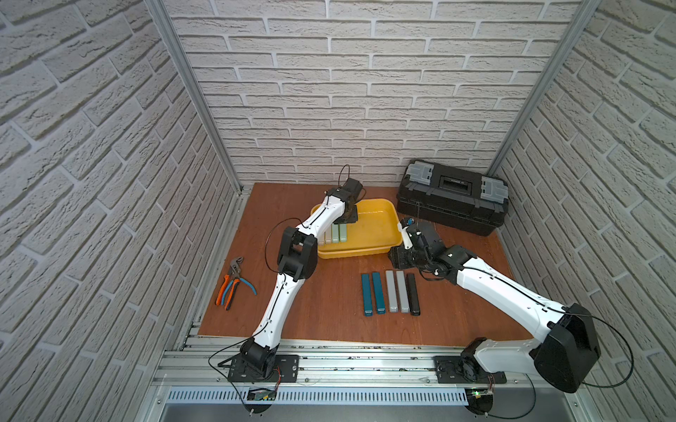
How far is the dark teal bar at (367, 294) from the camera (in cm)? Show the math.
Edge pixels: (366, 273), (368, 316)
Actual size ≈ 14.7 cm
Apparent size = √((368 - 366)² + (316 - 273)²) = 43 px
Focal length ≈ 250 px
Distance from the camera = focal length × actual size / apparent size = 250 × 14.7 / 43 = 85.5 cm
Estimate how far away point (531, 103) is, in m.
0.908
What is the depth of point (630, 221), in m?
0.602
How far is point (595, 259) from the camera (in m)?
0.690
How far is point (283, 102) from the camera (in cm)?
94.7
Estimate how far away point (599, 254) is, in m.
0.679
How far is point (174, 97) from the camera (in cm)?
80.8
